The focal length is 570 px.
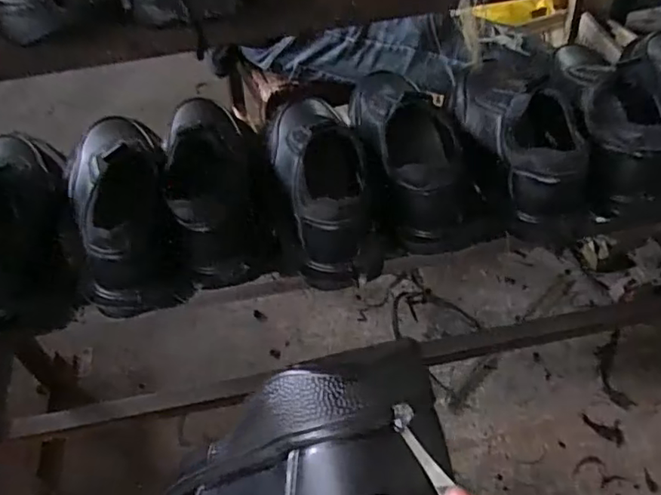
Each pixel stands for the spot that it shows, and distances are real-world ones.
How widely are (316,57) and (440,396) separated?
652 mm

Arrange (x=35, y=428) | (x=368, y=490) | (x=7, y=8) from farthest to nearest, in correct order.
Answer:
(x=35, y=428) → (x=7, y=8) → (x=368, y=490)

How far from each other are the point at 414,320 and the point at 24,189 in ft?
2.77

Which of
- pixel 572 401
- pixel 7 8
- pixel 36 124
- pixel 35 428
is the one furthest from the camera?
pixel 36 124

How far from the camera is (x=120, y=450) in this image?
3.247 feet

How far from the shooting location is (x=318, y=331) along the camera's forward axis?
1282mm

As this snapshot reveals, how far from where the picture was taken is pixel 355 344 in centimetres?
127.9

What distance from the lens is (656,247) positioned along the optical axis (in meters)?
1.17

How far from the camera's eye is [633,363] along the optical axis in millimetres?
1121

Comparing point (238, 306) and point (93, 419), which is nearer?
point (93, 419)

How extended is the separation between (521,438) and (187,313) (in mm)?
726

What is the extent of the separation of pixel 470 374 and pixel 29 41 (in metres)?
0.97

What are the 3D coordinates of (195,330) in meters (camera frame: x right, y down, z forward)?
(-0.300, 0.183, 1.254)

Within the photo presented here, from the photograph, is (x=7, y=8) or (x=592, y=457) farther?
(x=592, y=457)

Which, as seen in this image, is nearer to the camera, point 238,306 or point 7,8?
point 7,8

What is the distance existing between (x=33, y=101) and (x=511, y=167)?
1855mm

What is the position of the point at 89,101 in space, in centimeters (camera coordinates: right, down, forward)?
(-83.4, -50.5, 196.1)

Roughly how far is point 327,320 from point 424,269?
25.6cm

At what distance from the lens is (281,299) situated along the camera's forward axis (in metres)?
1.28

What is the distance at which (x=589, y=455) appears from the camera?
101.2cm

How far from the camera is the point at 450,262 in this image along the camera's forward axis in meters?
1.34

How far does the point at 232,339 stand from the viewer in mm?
1281

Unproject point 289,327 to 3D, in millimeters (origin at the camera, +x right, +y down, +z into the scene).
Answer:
(-93, 180, 1283)
